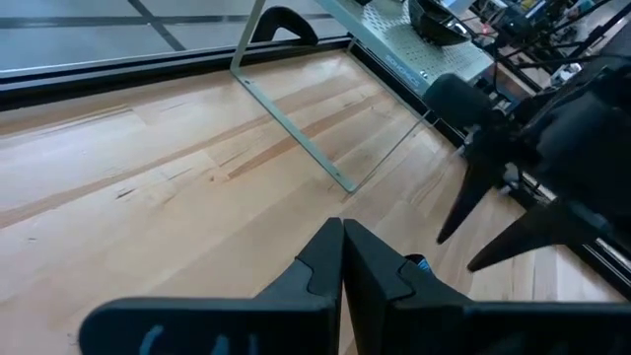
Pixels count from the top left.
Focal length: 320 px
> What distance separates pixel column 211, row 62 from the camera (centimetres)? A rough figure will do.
I'd say 38 centimetres.
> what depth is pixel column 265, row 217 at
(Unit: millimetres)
Estimated at 300 millimetres.
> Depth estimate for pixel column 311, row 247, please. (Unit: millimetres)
Approximately 81 millimetres.
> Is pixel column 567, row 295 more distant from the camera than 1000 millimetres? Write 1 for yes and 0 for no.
0
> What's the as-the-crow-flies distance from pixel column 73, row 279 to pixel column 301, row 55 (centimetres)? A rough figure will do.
Somewhere around 45 centimetres.
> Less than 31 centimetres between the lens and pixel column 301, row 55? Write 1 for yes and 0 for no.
0
